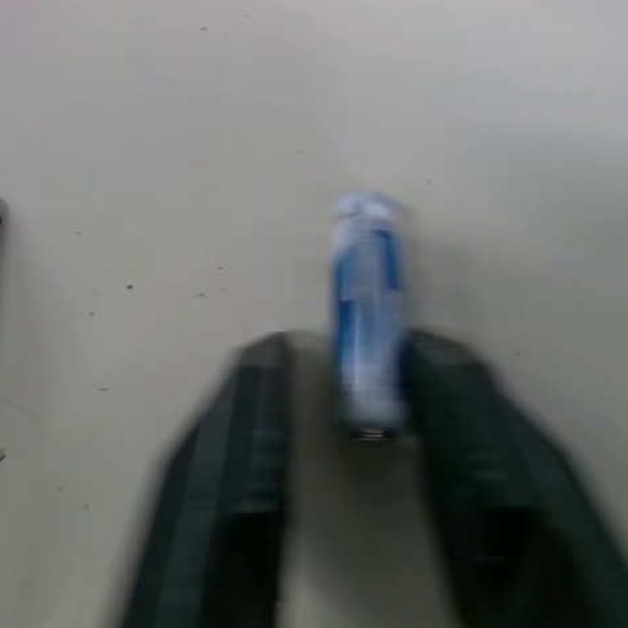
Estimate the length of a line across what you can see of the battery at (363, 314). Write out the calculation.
True size ≈ 1.4 cm
Endpoints: (333, 315), (406, 313)
Size in pixels = √((406 − 333)² + (315 − 313)²) = 73 px
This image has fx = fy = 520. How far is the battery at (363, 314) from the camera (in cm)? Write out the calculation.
Depth = focal length × true size / size in pixels = 520 × 1.4 / 73 = 10.0 cm
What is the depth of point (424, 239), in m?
0.118
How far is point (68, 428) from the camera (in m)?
0.096
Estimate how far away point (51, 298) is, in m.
0.109
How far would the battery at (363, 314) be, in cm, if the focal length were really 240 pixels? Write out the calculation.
Depth = focal length × true size / size in pixels = 240 × 1.4 / 73 = 4.6 cm
